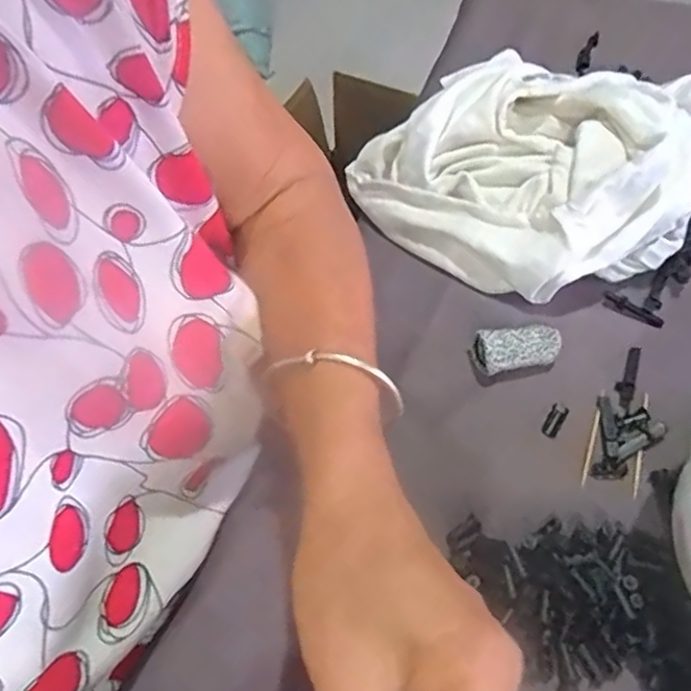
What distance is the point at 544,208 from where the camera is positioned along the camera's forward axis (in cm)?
36.4

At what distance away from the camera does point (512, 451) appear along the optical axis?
0.319 meters

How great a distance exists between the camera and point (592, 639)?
0.857 feet

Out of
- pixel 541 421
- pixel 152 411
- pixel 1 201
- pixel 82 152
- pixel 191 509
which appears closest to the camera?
pixel 1 201

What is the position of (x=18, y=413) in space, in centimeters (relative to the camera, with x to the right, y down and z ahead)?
(-10.1, 2.2, 20.9)

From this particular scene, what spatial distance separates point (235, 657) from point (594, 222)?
0.285 meters

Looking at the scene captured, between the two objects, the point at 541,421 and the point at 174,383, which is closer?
the point at 174,383

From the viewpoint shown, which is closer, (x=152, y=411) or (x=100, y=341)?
(x=100, y=341)

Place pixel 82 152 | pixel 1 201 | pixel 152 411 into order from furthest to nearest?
1. pixel 152 411
2. pixel 82 152
3. pixel 1 201

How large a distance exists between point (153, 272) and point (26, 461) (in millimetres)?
78

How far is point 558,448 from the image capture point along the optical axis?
1.048 ft

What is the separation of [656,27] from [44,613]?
1.834 feet

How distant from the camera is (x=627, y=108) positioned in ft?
1.193

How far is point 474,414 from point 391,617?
16.5cm

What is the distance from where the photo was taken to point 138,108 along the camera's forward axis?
241 millimetres

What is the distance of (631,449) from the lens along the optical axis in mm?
311

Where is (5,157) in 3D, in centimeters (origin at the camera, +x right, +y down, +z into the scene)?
(-9.4, -5.2, 19.2)

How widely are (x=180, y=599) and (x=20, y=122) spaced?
206 millimetres

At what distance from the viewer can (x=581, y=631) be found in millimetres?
264

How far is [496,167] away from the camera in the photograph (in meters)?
0.403

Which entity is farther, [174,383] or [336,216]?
[336,216]

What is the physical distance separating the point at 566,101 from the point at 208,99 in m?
0.228

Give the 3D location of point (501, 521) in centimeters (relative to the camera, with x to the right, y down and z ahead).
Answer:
(7.4, 8.3, 29.2)
